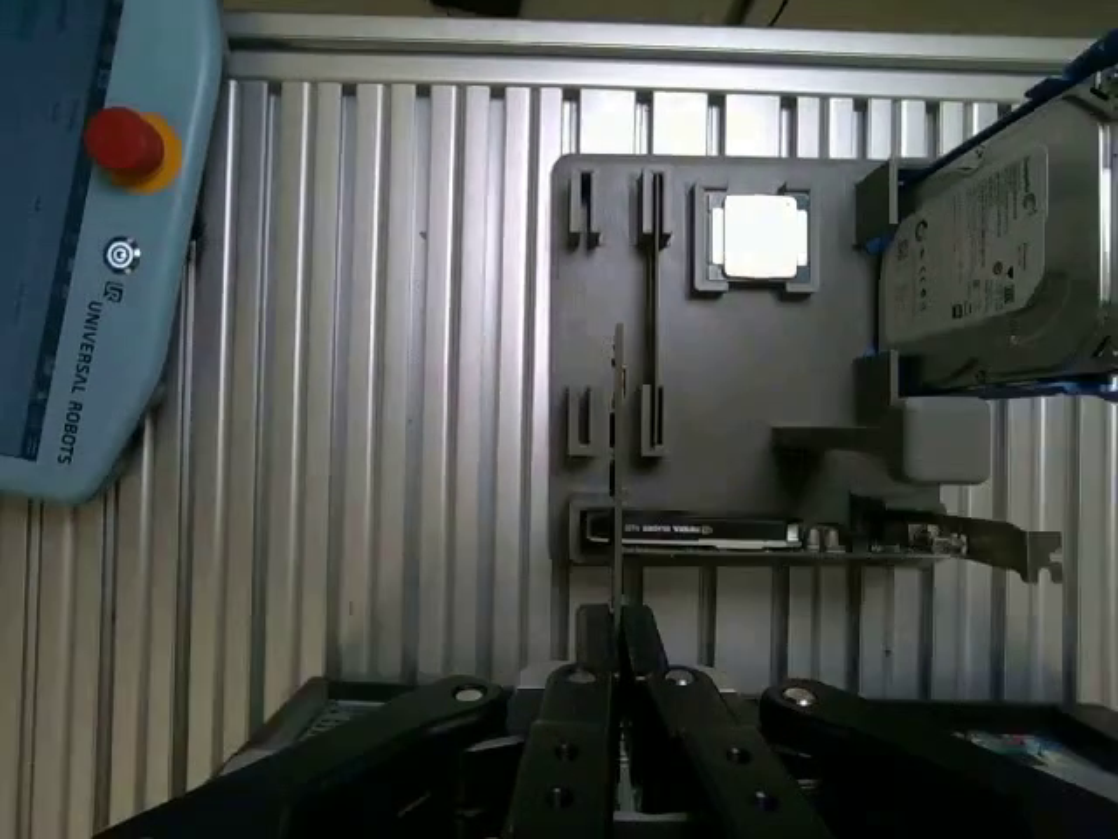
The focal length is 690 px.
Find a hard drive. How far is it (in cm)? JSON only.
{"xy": [996, 298], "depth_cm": 26.5}
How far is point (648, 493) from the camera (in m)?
0.36
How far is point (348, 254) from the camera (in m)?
0.37
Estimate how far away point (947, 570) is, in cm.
37.0
